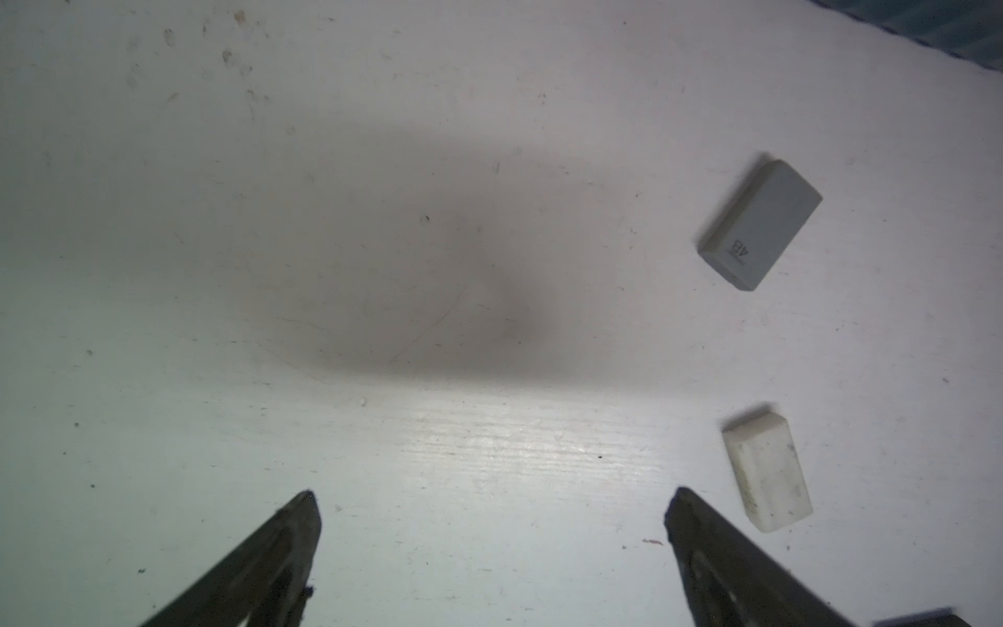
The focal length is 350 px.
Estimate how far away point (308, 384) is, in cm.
14.9
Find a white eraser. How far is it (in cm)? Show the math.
Position in the image: (757, 442)
Edge pixels: (751, 419), (784, 525)
Size in the image = sqrt((784 - 751)**2 + (525 - 419)**2) = 111 px
Real size ~ 4.6 cm
Depth = focal length * real size / size in the image = 350 * 4.6 / 111 = 14.5 cm
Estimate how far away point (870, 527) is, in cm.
16.8
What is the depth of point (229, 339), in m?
0.14
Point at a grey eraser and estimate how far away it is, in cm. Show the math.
Position in the image: (778, 201)
Edge pixels: (734, 204), (788, 244)
Size in the image = sqrt((788 - 734)**2 + (244 - 204)**2) = 67 px
Real size ~ 2.6 cm
Depth = focal length * real size / size in the image = 350 * 2.6 / 67 = 13.6 cm
